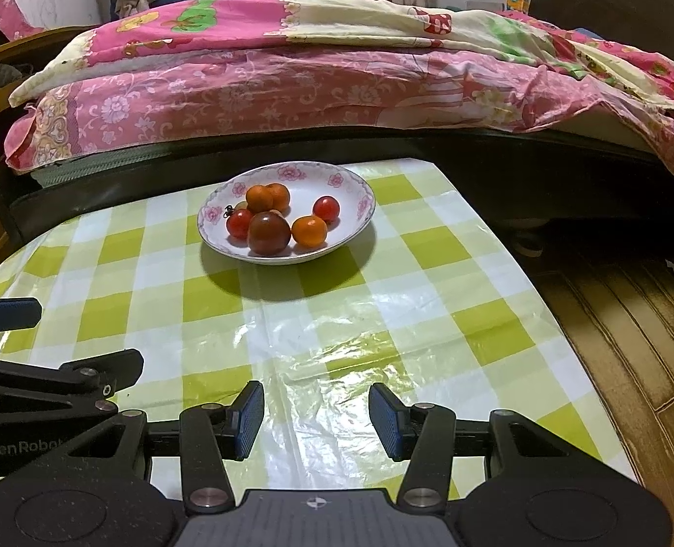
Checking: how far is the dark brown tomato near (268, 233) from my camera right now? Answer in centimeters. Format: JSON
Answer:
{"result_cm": 32.6}
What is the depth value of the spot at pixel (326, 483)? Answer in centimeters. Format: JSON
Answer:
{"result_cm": 20.0}
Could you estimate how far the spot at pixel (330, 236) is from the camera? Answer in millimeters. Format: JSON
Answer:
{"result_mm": 364}
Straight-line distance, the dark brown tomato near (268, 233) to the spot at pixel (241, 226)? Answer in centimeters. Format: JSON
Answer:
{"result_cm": 4.3}
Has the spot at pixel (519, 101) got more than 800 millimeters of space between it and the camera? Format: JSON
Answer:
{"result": false}
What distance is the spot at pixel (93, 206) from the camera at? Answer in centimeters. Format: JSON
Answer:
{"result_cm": 43.0}
